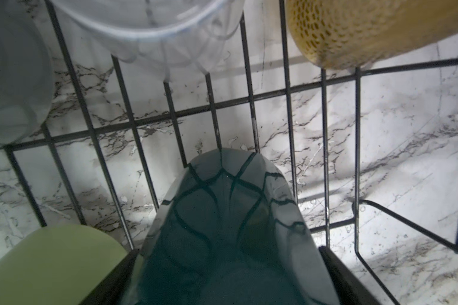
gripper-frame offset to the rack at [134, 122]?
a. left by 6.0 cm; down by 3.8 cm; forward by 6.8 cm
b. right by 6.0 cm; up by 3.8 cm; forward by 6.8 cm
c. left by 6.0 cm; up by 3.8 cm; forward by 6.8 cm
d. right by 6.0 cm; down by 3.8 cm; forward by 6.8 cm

c. left by 6.0 cm; up by 3.8 cm; forward by 6.8 cm

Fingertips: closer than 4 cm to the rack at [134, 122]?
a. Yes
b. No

b. No

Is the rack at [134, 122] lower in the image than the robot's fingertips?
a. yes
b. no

b. no

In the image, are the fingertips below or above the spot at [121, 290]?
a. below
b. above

b. above

